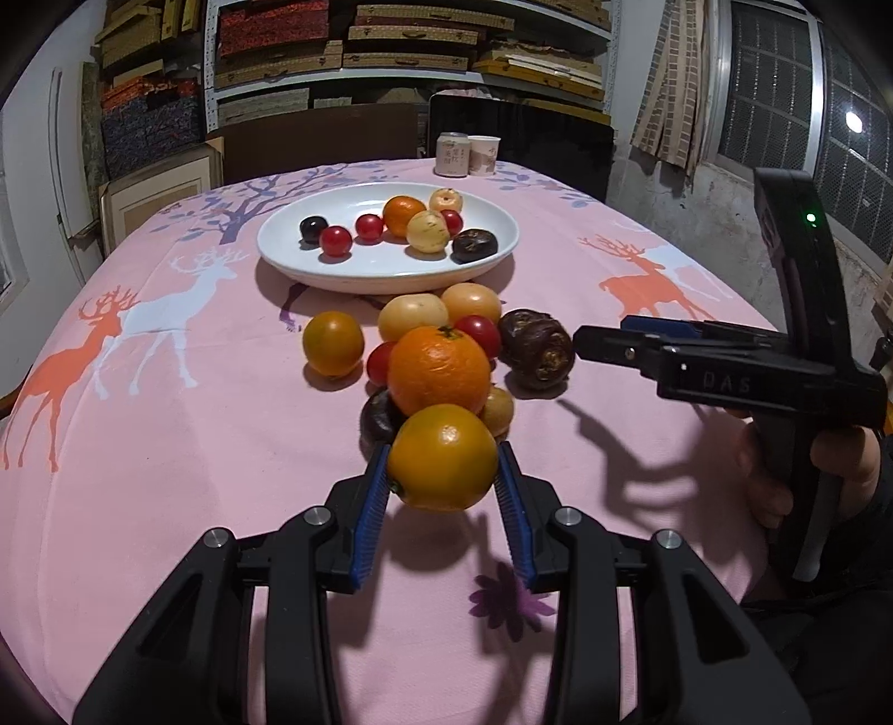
the separate yellow-orange fruit located at (334, 343) est. width (cm)	4
depth reading for the dark purple fruit located at (380, 419) (cm)	15
range to the can (cm)	57
the wrinkled dark brown fruit located at (536, 349) vs the small tan fruit located at (498, 411) nearer	small tan fruit
the separate yellow-orange fruit located at (334, 343) camera range (cm)	18
depth at the paper cup (cm)	59
